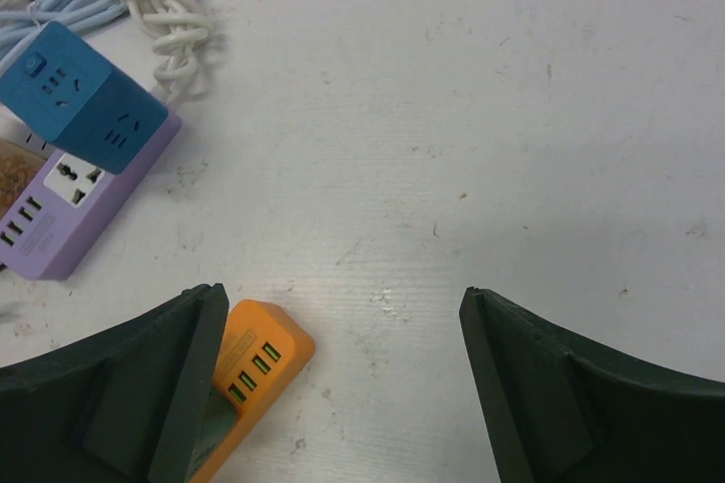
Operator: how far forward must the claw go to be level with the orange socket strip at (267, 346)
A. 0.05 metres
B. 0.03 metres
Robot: B.
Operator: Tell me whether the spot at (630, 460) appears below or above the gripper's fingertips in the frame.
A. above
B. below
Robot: B.
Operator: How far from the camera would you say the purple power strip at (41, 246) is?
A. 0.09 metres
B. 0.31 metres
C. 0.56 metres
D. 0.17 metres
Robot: B.
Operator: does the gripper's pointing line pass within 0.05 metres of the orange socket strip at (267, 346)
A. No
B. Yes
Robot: A.
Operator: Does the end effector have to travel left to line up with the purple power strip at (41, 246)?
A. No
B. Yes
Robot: B.
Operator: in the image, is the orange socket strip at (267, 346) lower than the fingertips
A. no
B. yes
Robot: B.
